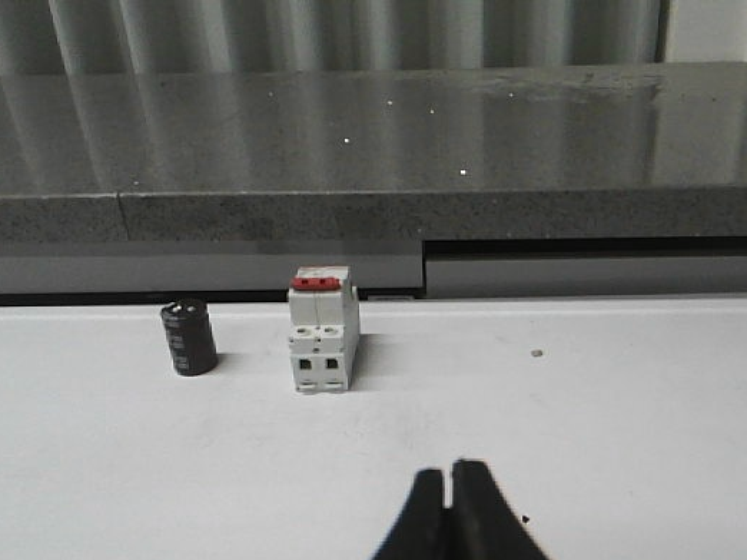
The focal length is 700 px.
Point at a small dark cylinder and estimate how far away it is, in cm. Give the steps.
Location: (186, 325)
Edge pixels: (180, 300), (199, 375)
Span in pixels = sqrt((199 - 180)**2 + (375 - 300)**2) = 77 px
Real span ~ 5.3 cm
Depth = focal length * real span / span in pixels = 700 * 5.3 / 77 = 48.2 cm
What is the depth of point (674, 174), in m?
0.549
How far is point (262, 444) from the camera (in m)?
0.422
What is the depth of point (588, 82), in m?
0.907
